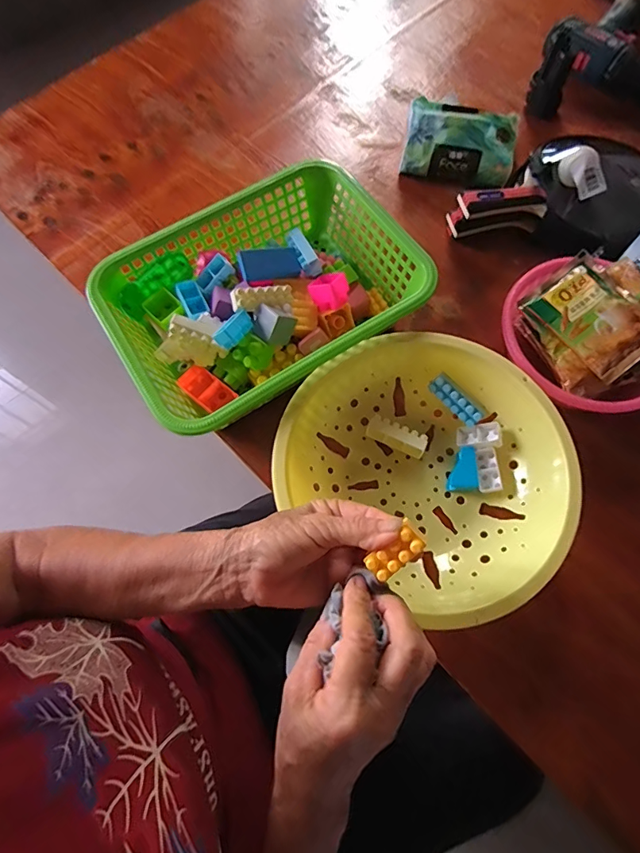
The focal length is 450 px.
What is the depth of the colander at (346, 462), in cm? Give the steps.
Edge pixels: (311, 374), (555, 575)
True size ≈ 29.3 cm
Apparent size = √((555 - 311)² + (575 - 374)²) = 316 px
Depth = focal length · true size / apparent size = 450 · 29.3 / 316 = 41.7 cm
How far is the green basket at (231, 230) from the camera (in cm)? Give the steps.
Edge pixels: (126, 370), (391, 216)
True size ≈ 32.0 cm
Apparent size = √((391 - 126)² + (370 - 216)²) = 306 px
Depth = focal length · true size / apparent size = 450 · 32.0 / 306 = 47.1 cm
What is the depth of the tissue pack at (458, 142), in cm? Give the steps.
Edge pixels: (406, 134), (515, 156)
True size ≈ 13.9 cm
Apparent size = √((515 - 406)² + (156 - 134)²) = 111 px
Depth = focal length · true size / apparent size = 450 · 13.9 / 111 = 56.4 cm
